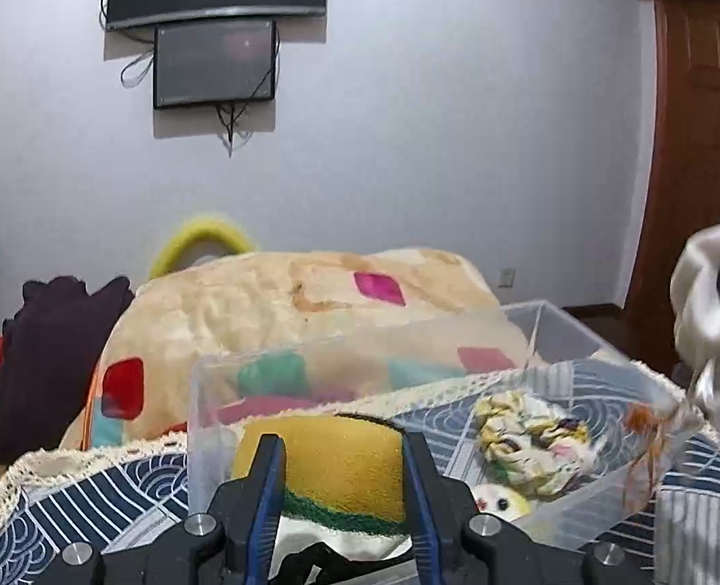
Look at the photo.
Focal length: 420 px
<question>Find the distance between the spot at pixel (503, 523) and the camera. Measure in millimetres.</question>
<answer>roughly 71 mm</answer>
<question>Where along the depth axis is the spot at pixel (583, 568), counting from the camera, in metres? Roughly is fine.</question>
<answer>roughly 0.06 m</answer>
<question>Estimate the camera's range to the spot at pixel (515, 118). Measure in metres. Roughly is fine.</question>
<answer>roughly 1.59 m</answer>
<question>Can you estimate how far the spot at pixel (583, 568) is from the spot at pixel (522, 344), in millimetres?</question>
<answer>roughly 266 mm</answer>
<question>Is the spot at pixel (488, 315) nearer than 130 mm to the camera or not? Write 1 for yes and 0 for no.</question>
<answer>0</answer>
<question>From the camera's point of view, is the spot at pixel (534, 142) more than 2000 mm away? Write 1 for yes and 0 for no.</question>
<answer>0</answer>
